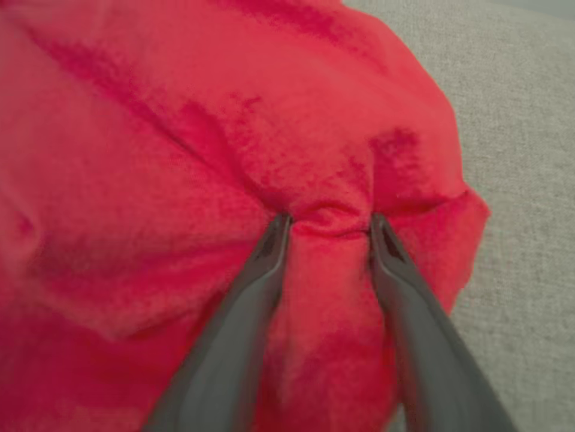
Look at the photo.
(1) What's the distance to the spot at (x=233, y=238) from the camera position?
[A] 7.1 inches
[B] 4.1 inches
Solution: [B]
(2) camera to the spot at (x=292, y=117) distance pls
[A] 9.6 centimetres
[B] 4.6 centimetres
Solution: [A]
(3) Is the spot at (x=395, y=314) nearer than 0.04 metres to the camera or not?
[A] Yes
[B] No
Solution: [B]
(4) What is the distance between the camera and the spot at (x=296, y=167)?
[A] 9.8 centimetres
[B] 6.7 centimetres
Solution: [A]
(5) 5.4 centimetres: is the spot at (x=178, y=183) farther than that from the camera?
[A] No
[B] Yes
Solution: [B]
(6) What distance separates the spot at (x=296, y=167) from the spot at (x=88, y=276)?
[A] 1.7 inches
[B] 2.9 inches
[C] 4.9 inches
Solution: [B]
